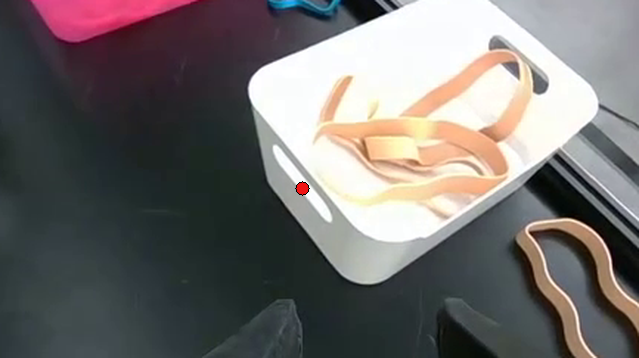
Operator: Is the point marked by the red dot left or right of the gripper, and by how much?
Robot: Maybe 1.1 inches left.
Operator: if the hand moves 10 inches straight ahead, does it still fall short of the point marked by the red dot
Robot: no
